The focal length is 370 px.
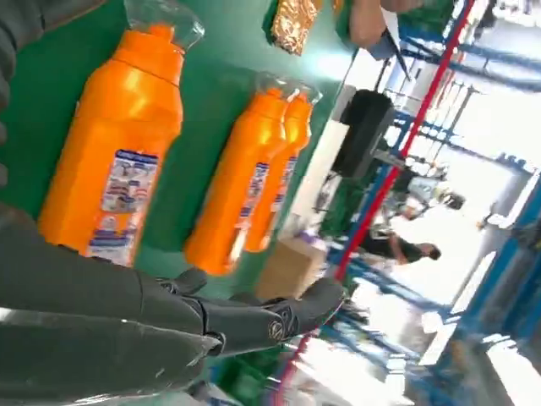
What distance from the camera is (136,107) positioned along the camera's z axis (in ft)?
0.933

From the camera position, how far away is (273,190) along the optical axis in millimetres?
624

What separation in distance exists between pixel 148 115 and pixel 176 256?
31.5cm

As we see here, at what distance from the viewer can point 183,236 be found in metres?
0.552

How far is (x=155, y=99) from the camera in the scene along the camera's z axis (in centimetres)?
29.1

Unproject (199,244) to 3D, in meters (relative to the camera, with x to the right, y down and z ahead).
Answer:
(-0.107, 0.062, 0.542)

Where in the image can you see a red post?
(414, 130)

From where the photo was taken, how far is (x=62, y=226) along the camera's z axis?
29.2 cm

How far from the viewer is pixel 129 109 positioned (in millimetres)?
283

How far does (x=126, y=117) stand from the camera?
284 millimetres

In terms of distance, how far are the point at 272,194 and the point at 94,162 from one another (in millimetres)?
368

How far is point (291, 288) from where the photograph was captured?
101.9cm

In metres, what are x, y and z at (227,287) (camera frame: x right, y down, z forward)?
(-0.100, 0.195, 0.844)
